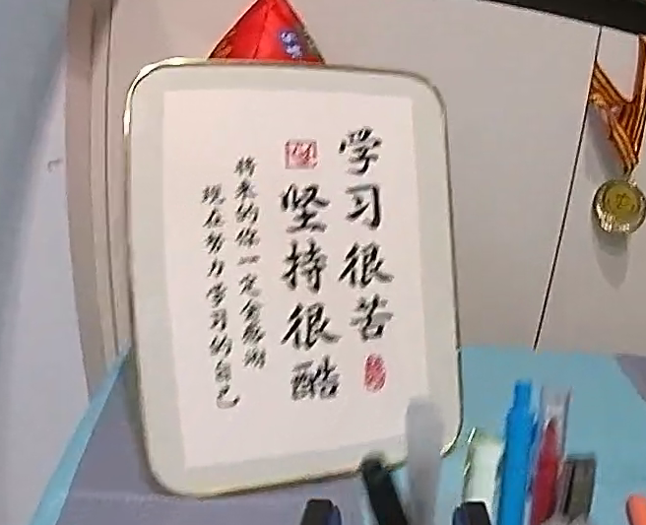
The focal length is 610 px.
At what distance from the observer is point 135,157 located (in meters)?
0.315

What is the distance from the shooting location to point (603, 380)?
0.462 meters

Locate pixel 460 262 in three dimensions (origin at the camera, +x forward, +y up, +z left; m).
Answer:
(0.672, 0.002, -0.154)

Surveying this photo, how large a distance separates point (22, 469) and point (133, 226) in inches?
23.75

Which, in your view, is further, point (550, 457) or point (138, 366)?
point (138, 366)

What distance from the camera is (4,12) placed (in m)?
0.529

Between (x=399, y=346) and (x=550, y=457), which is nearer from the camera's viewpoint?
(x=550, y=457)

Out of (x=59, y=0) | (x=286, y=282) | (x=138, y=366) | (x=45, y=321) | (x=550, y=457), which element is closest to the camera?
(x=550, y=457)

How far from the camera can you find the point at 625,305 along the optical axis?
679 millimetres

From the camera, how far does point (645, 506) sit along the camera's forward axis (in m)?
0.300

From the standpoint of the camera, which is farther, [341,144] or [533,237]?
[533,237]

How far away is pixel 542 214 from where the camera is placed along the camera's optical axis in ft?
2.127

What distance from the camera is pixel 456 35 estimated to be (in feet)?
1.926

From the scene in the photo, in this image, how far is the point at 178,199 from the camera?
0.321m

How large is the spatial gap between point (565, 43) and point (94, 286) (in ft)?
1.934

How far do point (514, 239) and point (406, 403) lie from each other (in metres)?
0.370

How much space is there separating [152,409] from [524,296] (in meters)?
0.501

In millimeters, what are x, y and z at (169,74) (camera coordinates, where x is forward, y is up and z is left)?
(324, 108, 88)

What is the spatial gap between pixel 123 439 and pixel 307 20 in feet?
1.434

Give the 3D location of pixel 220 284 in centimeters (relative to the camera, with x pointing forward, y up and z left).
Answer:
(32.4, -1.1, 5.6)

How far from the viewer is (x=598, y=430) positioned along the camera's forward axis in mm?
392

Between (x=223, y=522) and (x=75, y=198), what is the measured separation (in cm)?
43.8

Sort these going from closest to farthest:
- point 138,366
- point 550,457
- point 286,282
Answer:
1. point 550,457
2. point 138,366
3. point 286,282
